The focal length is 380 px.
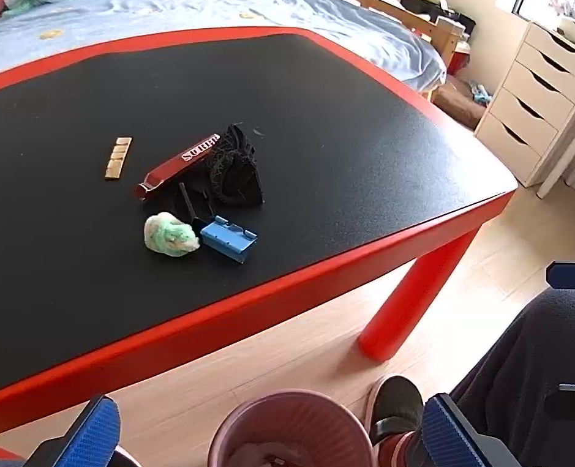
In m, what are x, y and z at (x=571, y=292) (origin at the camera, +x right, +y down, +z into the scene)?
(0.256, 0.040, 0.265)

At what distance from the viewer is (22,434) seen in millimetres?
478

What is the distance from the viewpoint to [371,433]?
581mm

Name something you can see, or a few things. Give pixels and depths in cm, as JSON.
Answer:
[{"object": "green-white wad", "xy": [170, 234], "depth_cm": 23.1}, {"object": "pink trash bin", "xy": [331, 422], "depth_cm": 46.5}, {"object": "blue clip", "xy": [228, 239], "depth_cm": 23.8}, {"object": "bed", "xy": [144, 6], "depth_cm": 91.4}, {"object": "black cloth", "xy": [234, 175], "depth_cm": 26.8}, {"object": "tan strip", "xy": [118, 157], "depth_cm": 29.5}]

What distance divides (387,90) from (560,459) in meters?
0.490

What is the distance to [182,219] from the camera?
0.258 meters

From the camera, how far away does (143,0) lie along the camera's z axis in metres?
0.971

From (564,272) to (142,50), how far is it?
1.851ft

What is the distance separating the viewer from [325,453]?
0.506m

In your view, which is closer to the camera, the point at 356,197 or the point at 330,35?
the point at 356,197

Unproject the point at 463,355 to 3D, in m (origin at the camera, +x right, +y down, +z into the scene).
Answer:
(0.416, 0.269, 0.781)

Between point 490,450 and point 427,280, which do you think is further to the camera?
point 427,280

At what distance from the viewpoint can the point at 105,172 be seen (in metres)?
0.286

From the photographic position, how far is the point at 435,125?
46.1 cm

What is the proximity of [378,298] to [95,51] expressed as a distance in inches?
29.82

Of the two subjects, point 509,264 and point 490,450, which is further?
point 509,264

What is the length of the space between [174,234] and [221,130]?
0.511ft

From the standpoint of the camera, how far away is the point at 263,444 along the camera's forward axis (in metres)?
0.547
